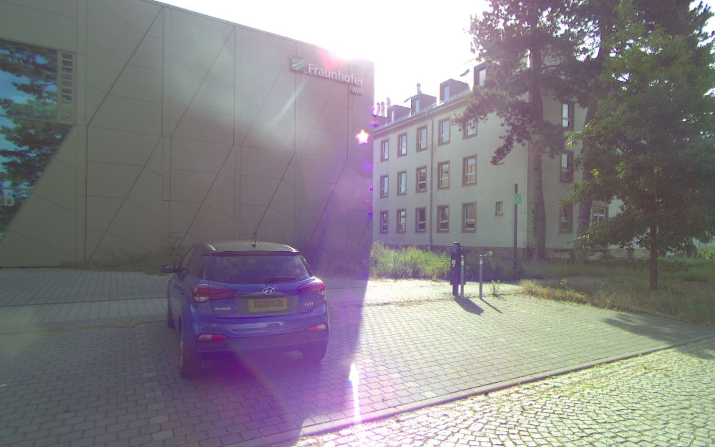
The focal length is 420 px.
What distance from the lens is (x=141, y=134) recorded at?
16335 mm

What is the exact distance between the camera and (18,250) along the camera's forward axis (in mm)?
14384

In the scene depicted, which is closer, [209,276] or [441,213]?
[209,276]

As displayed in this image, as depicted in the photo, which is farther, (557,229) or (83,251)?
(557,229)

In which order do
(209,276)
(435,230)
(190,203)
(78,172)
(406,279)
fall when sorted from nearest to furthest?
(209,276) < (406,279) < (78,172) < (190,203) < (435,230)

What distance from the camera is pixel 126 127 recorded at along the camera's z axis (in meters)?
16.1

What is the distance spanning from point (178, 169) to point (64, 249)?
15.6 feet

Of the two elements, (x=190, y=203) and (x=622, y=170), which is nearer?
(x=622, y=170)

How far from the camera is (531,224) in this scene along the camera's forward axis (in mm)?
23654

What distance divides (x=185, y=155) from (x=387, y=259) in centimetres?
904

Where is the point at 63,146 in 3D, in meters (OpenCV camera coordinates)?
(-10.34, -2.61, 15.09)

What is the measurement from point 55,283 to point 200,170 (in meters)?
7.69

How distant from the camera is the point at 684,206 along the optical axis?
33.0ft

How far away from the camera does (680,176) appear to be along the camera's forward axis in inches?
437

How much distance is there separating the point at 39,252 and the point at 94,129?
4.57 metres

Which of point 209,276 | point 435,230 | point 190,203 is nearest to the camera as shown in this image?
point 209,276

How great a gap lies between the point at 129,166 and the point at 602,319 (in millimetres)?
16117

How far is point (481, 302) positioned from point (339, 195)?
38.4 feet

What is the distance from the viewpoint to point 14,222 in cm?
1438

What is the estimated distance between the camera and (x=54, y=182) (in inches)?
588

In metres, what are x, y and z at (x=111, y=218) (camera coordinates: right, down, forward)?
(-9.12, -0.17, 15.75)

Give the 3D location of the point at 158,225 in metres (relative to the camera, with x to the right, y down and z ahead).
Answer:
(-7.75, 0.07, 16.51)

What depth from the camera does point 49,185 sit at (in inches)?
586
